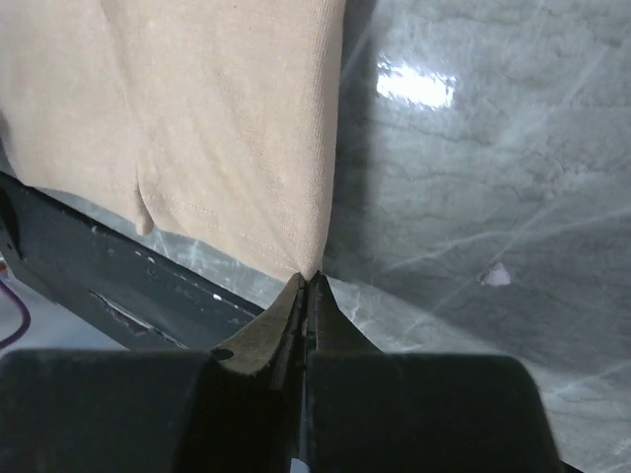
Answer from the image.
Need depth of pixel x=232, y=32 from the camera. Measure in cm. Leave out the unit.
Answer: 12.5
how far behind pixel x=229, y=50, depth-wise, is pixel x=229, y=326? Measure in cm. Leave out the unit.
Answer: 9.7
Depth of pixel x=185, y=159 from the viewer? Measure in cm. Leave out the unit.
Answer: 16.7
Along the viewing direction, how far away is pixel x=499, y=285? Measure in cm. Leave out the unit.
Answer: 12.9
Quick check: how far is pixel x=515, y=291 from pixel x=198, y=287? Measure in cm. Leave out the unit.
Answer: 16.6
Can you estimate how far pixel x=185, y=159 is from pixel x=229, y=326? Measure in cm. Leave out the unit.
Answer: 10.5
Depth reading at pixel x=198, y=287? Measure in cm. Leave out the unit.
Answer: 22.3
